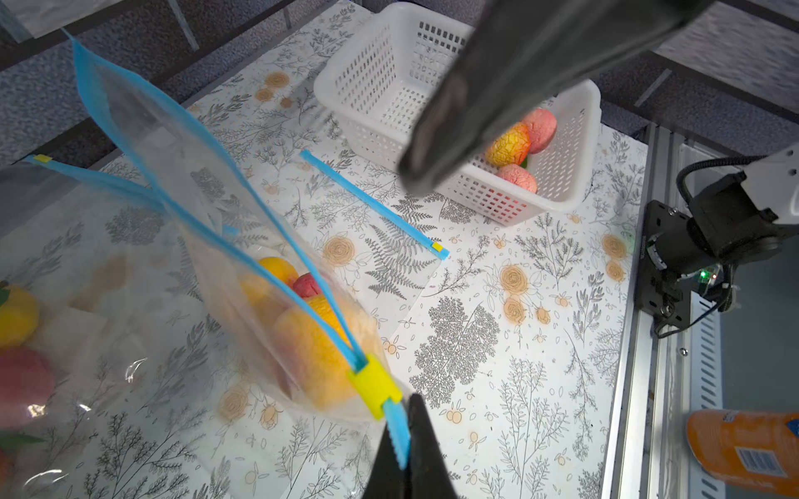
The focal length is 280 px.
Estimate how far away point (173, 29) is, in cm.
41.3
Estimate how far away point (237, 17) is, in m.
0.49
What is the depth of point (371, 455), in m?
0.28
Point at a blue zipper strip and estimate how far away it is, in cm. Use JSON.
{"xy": [378, 206], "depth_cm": 39.6}
